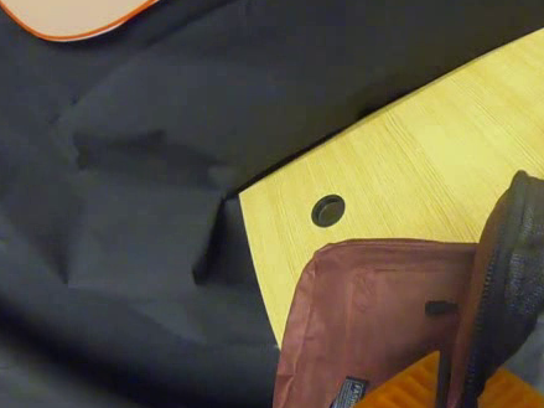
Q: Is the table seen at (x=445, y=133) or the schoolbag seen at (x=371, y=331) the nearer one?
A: schoolbag
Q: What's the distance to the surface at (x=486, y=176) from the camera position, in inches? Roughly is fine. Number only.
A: 18
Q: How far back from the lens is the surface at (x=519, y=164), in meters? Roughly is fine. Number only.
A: 0.43
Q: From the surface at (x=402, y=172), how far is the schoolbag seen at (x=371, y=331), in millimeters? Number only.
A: 279
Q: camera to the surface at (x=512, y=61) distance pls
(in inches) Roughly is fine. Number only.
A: 20
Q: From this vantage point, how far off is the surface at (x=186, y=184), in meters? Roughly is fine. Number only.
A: 0.64
